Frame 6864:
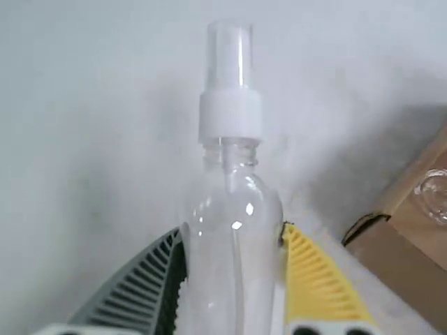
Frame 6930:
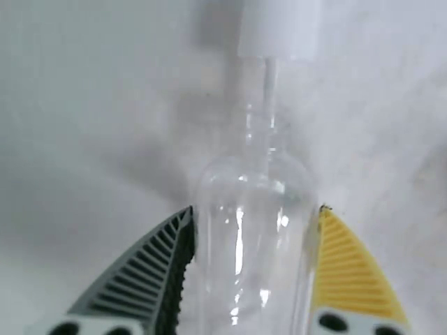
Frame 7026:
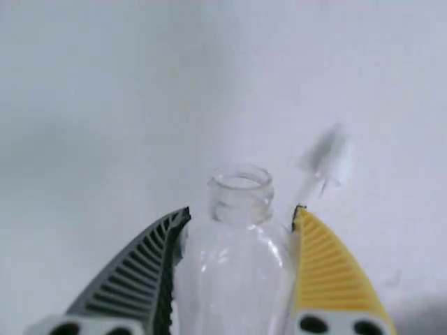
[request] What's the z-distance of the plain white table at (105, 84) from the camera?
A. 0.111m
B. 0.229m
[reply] B
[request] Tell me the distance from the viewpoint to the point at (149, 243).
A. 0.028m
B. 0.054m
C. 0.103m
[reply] C
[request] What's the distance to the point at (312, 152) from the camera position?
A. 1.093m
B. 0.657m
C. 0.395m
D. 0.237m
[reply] D
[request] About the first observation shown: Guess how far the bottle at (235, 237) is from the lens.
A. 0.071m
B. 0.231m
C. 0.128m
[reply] C
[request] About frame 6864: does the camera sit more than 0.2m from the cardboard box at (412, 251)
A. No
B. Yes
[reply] A
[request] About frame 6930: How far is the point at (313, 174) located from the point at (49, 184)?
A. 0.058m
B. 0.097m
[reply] B
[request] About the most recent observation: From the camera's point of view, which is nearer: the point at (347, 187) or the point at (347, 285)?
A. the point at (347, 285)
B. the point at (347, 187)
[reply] A
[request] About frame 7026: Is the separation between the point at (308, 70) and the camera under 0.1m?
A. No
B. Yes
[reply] A
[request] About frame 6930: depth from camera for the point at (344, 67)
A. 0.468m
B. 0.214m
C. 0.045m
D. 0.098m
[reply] D
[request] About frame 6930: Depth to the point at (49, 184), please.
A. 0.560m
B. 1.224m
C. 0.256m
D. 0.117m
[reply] D
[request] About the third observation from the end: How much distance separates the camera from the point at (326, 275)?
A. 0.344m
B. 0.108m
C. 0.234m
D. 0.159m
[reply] B
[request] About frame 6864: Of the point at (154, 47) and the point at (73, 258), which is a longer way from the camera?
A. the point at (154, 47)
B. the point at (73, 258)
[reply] A
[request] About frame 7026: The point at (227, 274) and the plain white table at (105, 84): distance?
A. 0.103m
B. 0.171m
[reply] B
